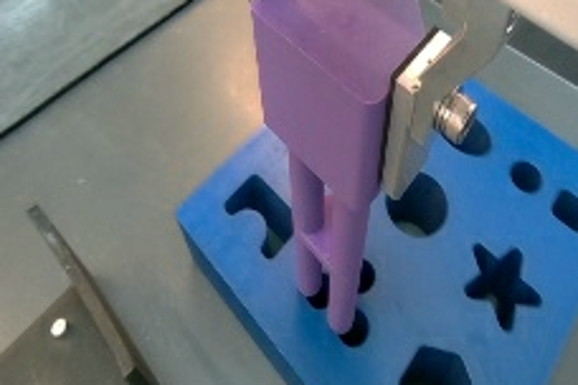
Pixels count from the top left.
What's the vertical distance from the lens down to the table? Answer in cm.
28
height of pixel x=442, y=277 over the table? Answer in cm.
5
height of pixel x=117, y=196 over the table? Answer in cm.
0
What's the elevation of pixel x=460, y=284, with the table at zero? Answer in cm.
5
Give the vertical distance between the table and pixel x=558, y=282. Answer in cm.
5
